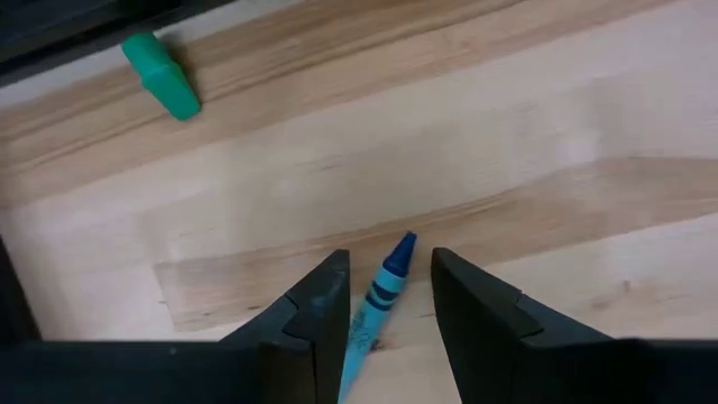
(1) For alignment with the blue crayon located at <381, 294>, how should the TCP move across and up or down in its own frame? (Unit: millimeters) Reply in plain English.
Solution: 4 mm left and 4 mm down, roughly.
